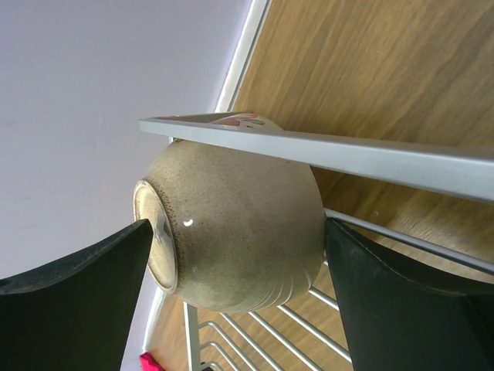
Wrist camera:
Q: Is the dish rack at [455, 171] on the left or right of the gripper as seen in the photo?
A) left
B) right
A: B)
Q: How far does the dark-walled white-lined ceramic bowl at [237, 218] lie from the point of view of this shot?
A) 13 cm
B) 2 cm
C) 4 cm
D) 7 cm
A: A)
